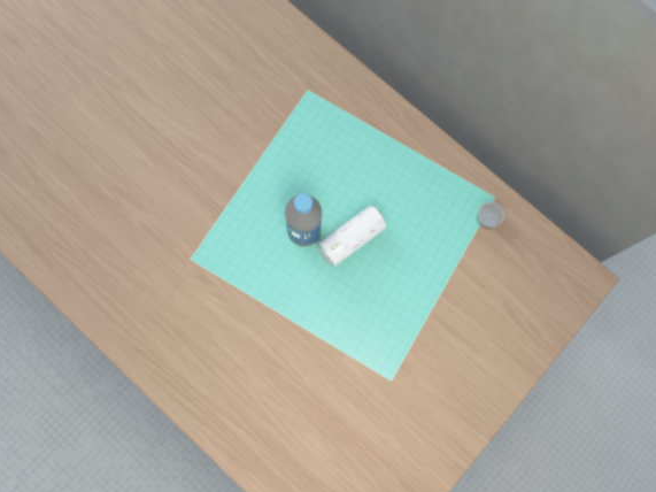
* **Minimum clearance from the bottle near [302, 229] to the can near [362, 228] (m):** 0.011
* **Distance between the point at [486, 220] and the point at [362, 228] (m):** 0.259
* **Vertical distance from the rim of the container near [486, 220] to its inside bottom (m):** 0.024
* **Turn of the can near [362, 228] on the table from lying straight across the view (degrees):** 38
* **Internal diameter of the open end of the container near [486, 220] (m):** 0.048
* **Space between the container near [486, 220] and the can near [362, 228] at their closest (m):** 0.182
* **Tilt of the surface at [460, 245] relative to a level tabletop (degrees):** 0
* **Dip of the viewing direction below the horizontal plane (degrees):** 74
